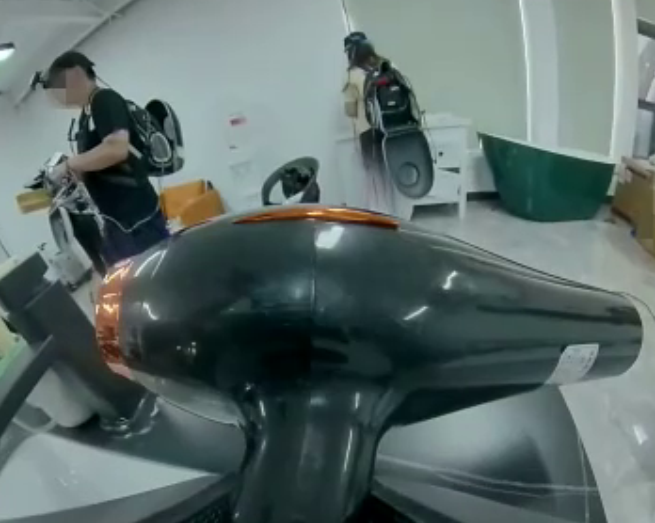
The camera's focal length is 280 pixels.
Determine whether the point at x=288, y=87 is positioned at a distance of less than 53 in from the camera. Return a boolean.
false

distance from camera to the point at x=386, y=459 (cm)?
about 17.1 cm

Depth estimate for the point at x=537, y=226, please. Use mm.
about 2092 mm

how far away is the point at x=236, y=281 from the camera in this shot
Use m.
about 0.073 m

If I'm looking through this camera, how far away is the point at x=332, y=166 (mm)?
about 2797 mm

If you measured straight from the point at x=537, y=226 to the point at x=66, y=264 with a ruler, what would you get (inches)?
about 201.1 in

